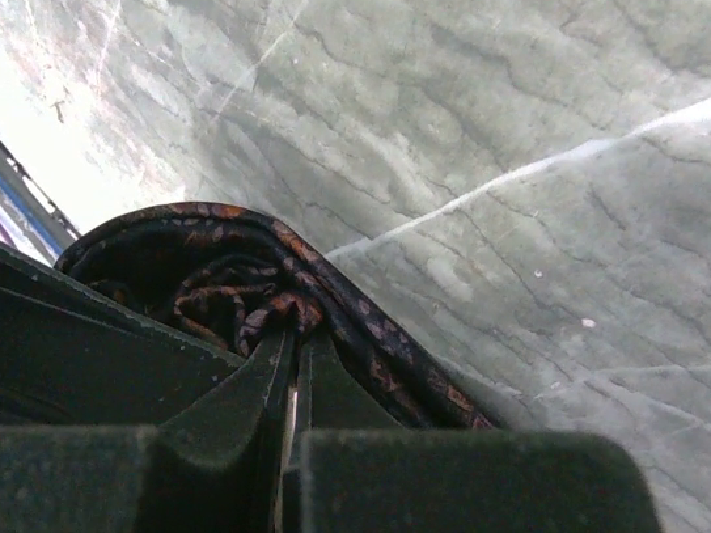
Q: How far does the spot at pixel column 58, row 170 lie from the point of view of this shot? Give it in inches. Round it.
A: about 10 in
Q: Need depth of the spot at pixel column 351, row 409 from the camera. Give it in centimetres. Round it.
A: about 9 cm
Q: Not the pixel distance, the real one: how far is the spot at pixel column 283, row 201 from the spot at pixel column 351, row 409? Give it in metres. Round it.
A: about 0.06 m
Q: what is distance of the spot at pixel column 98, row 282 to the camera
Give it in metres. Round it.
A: about 0.13 m
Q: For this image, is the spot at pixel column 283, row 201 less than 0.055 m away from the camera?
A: nope
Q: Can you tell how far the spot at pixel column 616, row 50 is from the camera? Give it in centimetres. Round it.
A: about 6 cm
